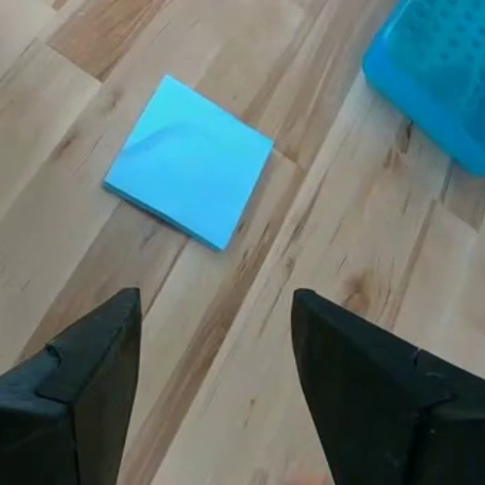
> Which gripper-frame move puts the fingers right at the blue notepad @ (190, 157) in inches? Roughly is fine.
left 0 inches, then up 0 inches, then forward 7 inches
